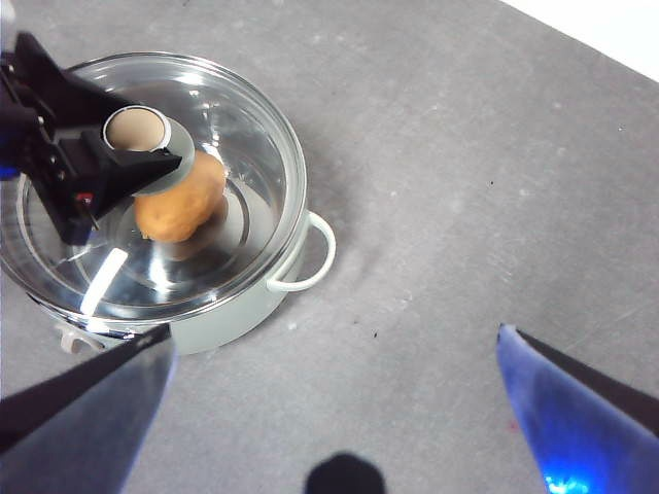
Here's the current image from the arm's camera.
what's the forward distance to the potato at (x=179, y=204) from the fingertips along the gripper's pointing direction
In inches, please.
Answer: Something like 10.7 in.
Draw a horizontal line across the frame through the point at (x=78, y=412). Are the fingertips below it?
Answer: No.
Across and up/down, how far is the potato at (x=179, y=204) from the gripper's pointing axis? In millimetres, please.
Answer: The gripper should go 136 mm left and 39 mm down.
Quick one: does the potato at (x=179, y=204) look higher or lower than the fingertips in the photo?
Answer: The potato at (x=179, y=204) is higher in the photo.
